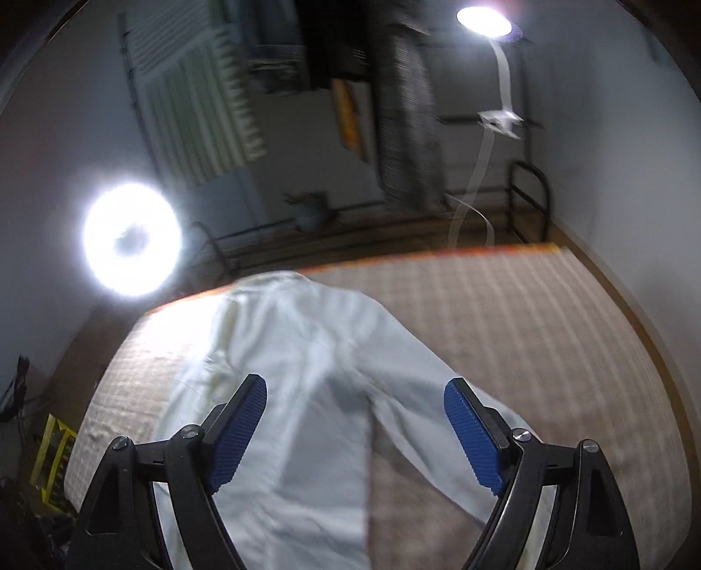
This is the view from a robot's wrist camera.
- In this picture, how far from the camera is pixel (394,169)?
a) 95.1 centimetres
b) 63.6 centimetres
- b)
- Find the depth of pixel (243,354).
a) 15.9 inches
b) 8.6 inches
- a)
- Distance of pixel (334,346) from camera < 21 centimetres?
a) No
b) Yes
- a)
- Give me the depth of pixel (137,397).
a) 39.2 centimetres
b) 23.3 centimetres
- a)
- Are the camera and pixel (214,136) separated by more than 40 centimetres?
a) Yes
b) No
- a)
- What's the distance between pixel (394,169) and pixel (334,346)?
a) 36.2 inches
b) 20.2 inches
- b)
